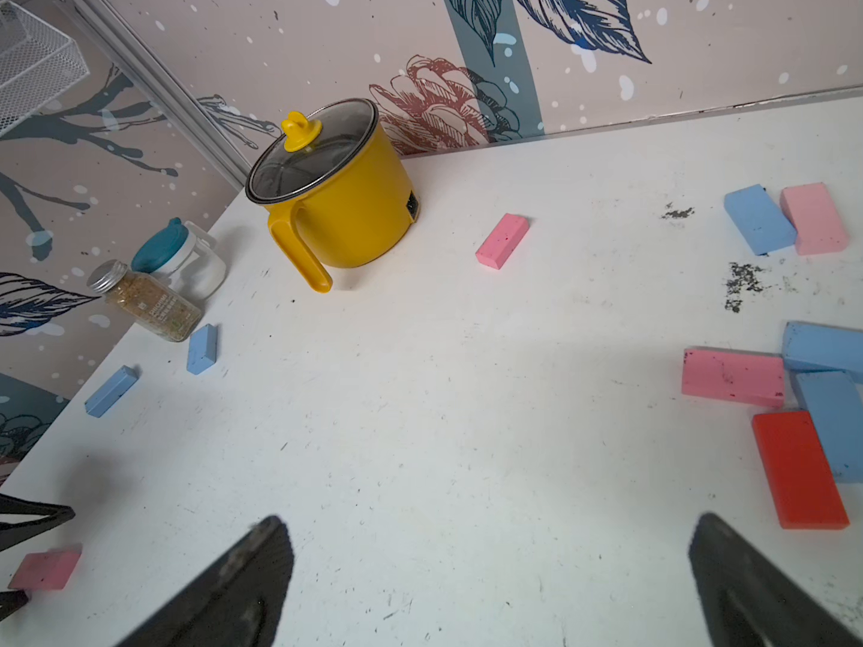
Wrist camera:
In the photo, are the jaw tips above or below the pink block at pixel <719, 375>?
below
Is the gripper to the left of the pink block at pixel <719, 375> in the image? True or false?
true
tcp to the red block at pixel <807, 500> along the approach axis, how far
~9.7 cm
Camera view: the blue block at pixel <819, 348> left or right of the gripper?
right
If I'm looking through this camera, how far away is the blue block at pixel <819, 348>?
~26.8 cm
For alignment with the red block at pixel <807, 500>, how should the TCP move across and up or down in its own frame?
17.8 cm right / 10.6 cm down
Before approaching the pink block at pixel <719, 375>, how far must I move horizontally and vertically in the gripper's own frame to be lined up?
15.6 cm right / 7.8 cm down
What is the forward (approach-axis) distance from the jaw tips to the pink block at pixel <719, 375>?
~16.9 cm
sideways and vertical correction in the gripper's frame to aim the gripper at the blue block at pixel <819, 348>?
21.7 cm right / 5.6 cm down
